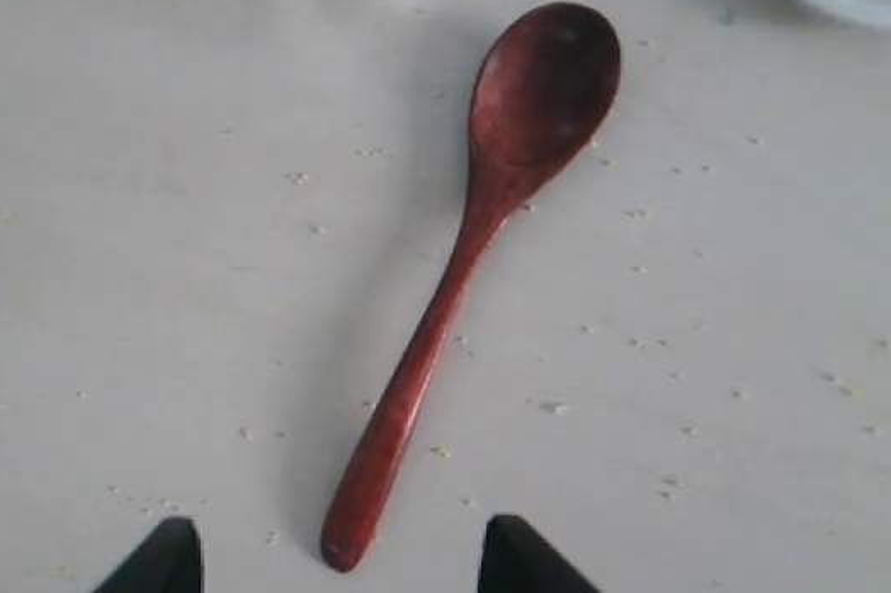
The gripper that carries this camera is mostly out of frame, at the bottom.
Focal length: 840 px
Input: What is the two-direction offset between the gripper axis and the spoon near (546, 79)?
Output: Right 6.5 centimeters, up 6.0 centimeters
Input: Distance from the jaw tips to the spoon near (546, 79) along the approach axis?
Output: 17.2 centimeters
